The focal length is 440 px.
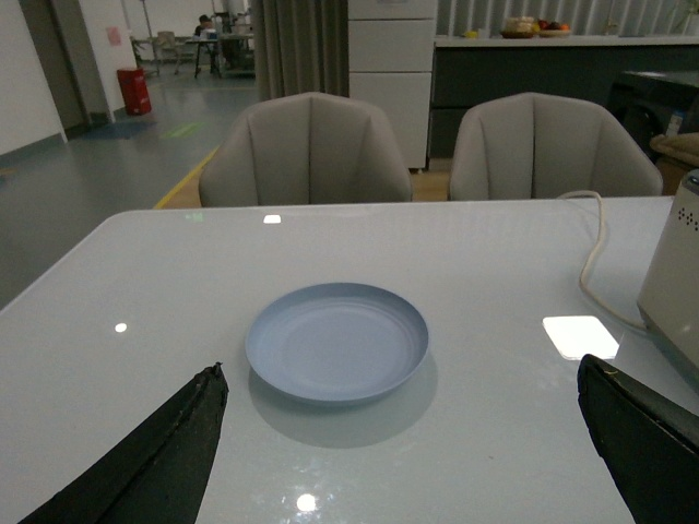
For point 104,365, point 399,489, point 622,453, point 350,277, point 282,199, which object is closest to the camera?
point 622,453

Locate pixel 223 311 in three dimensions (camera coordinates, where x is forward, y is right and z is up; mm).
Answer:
(557, -162, -56)

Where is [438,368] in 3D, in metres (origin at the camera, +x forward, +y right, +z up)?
(0.456, 0.092, -0.105)

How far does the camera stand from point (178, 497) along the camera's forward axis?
0.08 meters

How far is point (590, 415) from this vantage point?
95mm

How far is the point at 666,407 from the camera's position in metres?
0.08

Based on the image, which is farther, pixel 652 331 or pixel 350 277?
pixel 350 277

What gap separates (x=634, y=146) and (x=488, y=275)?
0.62 metres

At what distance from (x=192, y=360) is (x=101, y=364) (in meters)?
0.10

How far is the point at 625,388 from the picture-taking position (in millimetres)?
85

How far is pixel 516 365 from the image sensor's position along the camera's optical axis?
1.507ft

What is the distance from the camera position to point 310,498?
33.9 centimetres

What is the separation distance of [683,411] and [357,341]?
0.42 m

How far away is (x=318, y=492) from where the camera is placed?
0.34 meters

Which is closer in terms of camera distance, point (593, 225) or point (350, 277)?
point (350, 277)

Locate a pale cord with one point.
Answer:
[601,227]

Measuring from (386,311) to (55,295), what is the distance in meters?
0.46

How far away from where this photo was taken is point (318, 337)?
50.1cm
